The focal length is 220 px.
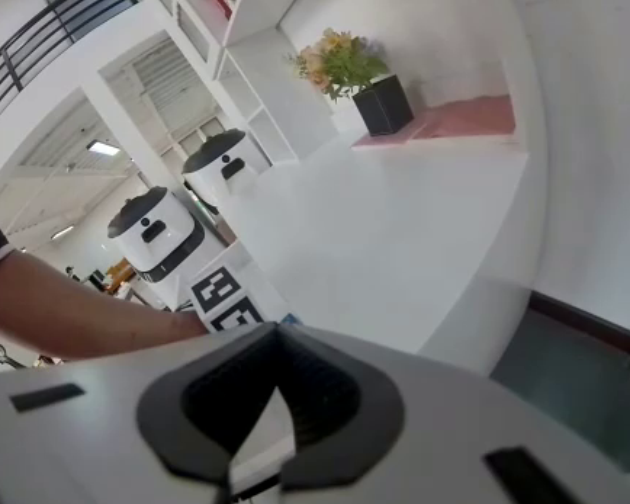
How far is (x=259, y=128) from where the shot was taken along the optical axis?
0.885 meters

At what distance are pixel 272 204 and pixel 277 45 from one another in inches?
24.41

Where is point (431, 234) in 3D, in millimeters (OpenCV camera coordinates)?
(135, -17, 243)

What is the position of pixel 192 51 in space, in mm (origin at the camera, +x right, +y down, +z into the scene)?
(-932, -1569, 1130)

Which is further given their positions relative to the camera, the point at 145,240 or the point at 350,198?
the point at 145,240

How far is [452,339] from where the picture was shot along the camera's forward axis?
180mm

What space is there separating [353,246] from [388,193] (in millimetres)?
115

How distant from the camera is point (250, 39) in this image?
1.771ft

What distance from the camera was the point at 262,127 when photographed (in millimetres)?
883

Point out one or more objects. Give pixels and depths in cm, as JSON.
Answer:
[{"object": "potted plant", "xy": [353, 83], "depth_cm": 36.2}]

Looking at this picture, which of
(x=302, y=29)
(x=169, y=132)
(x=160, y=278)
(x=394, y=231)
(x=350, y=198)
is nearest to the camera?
(x=394, y=231)

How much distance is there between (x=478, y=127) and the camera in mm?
306

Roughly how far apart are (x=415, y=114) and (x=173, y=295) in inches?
62.75

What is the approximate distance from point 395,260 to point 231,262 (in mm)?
534

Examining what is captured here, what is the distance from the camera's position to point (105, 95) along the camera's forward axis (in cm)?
109.7

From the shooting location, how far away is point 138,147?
4.696 feet

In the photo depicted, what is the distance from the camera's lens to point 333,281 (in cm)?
27.6

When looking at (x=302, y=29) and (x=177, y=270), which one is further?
(x=177, y=270)
